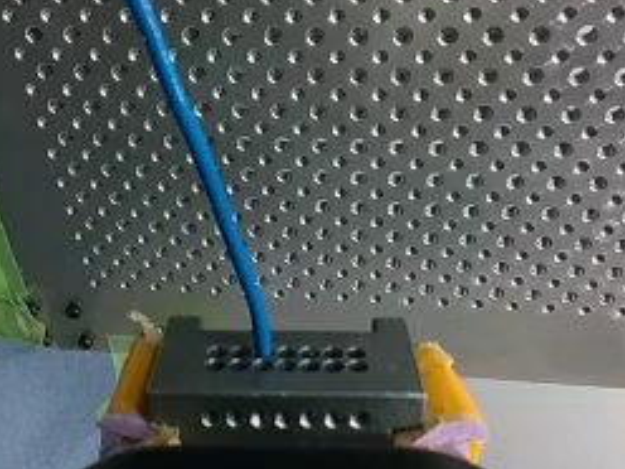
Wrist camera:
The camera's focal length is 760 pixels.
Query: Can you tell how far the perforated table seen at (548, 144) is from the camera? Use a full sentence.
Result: Seen from the camera, the perforated table seen at (548, 144) lies at a depth of 0.382 m.
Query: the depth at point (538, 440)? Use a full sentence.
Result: From where the picture was taken, point (538, 440) is about 0.568 m away.
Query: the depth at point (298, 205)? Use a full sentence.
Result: From where the picture was taken, point (298, 205) is about 0.425 m away.
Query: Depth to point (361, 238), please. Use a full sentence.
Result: Along the camera's viewing axis, point (361, 238) is 0.436 m out.
